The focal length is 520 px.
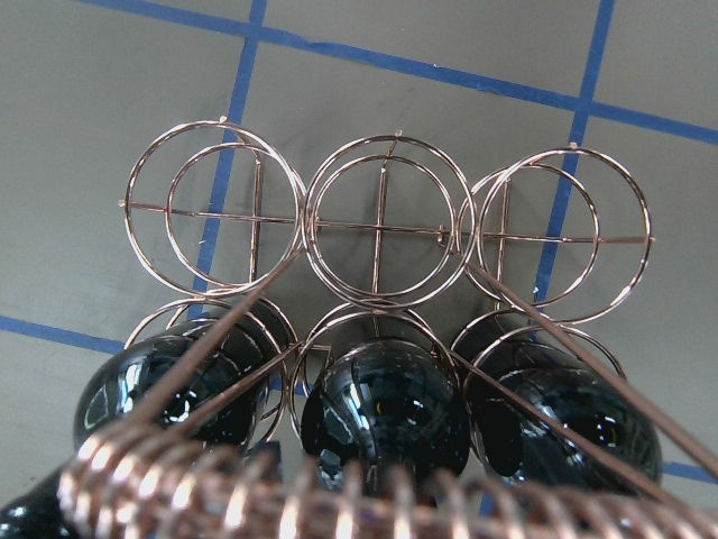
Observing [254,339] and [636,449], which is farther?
[254,339]

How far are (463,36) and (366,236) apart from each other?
0.155m

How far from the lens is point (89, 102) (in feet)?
1.202

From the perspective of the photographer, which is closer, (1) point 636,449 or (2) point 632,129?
(1) point 636,449

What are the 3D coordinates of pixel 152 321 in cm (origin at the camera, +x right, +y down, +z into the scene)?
(-15.5, 4.0, 37.7)

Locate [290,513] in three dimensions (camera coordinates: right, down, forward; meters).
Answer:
(-0.018, 0.060, 0.126)

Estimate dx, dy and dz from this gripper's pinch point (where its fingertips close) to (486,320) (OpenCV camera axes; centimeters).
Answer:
(6.9, -2.4, 18.2)

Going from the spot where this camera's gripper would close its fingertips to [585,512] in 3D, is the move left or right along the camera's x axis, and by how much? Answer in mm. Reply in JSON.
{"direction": "right", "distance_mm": 46}

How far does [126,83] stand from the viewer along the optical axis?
1.198 feet

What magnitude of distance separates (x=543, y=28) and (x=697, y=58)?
0.364ft

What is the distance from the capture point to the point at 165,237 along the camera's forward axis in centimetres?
37.3

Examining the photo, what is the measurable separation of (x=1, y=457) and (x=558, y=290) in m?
0.429

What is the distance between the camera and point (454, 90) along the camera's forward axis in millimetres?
364

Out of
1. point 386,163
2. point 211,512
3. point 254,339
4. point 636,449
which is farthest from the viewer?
point 386,163

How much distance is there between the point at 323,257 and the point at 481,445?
17.6 centimetres

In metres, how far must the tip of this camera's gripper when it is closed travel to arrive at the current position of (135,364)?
0.124

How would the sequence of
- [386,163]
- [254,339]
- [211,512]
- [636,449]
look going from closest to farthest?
[211,512]
[636,449]
[254,339]
[386,163]

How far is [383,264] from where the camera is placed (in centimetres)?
37.3

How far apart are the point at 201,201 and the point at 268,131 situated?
6.9 centimetres

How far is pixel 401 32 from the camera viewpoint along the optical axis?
0.362m

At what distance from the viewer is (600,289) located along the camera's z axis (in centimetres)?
37.3

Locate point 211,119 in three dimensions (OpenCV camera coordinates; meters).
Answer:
(-0.109, -0.104, 0.367)

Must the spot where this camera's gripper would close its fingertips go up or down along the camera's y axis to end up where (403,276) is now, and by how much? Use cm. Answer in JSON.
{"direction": "up", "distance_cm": 5.2}

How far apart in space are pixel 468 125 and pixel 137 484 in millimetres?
309

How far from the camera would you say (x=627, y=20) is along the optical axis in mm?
361

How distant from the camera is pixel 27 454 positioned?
1.258ft

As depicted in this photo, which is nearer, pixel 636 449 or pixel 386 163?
pixel 636 449
